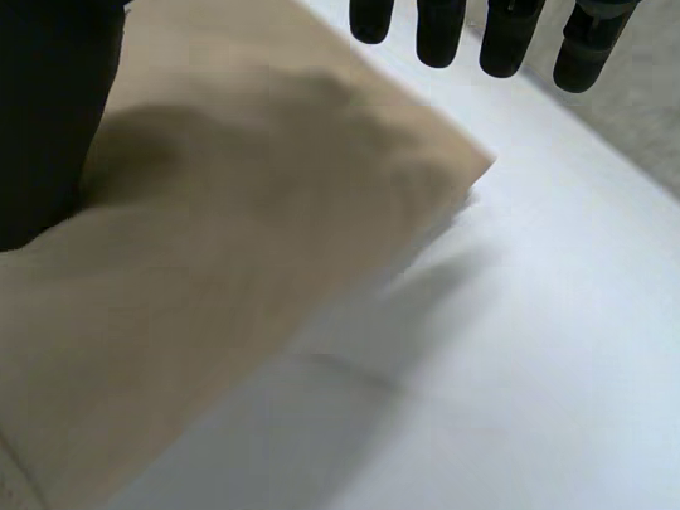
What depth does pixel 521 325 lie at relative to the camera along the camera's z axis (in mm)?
230

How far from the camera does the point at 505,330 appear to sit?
0.222 metres

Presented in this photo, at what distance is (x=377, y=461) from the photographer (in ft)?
0.499

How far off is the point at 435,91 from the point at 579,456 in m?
0.292

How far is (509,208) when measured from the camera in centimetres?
30.8

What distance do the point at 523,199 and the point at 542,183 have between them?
4.8 cm

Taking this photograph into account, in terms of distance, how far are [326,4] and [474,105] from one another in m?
0.158

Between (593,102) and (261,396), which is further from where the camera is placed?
(593,102)

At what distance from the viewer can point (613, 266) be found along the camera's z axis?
0.320 m

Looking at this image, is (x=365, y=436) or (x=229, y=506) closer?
(x=229, y=506)

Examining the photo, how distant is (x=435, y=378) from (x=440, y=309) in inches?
1.44

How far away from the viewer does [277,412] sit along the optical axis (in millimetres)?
150

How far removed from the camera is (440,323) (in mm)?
207

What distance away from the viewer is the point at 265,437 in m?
0.143

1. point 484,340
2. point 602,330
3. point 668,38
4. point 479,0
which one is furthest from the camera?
point 479,0

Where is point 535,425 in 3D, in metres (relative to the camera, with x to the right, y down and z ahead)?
(0.076, 0.066, 0.191)

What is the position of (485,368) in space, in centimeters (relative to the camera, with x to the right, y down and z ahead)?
(5.9, 4.6, 20.0)

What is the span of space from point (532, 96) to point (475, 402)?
0.447 m

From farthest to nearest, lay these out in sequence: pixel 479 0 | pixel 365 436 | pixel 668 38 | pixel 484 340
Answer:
pixel 479 0 → pixel 668 38 → pixel 484 340 → pixel 365 436

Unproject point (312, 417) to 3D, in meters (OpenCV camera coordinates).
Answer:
(-0.008, 0.050, 0.153)

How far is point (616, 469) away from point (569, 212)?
20.0 centimetres

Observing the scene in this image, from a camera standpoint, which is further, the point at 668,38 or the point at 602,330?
the point at 668,38

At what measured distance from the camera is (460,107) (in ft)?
1.289
